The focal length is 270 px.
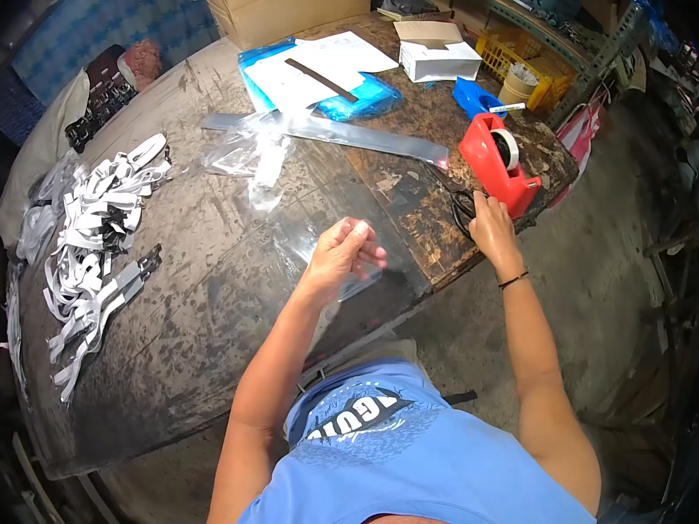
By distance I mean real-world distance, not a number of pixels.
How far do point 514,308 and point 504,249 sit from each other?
96 millimetres

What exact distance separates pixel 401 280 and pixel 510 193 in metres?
0.27

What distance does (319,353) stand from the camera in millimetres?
429

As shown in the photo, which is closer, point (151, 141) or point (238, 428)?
point (238, 428)

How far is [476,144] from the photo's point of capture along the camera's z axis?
18.56 inches

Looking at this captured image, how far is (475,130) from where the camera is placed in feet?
1.48

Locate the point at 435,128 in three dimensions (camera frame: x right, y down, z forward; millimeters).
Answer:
(202, -311, 547)

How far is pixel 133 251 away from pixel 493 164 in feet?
2.73

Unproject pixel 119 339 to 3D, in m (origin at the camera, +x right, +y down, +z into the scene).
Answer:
(-0.542, 0.180, 0.439)

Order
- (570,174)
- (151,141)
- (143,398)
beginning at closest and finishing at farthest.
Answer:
(143,398) < (570,174) < (151,141)

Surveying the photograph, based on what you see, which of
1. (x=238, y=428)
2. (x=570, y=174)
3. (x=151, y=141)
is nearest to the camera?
(x=238, y=428)

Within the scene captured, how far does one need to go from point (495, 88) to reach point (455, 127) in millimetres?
294

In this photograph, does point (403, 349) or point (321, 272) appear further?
point (403, 349)

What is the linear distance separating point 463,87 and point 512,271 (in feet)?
1.54

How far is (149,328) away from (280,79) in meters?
0.69

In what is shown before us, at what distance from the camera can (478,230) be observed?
411 millimetres

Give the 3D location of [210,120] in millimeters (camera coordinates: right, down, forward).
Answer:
(-372, -385, 578)

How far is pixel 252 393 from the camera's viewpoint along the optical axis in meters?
0.31

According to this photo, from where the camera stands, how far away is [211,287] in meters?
0.47

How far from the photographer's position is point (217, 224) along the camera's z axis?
510 mm

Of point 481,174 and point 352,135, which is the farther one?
point 352,135

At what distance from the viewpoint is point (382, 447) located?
0.23 m

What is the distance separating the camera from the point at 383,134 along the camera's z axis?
54.9 centimetres
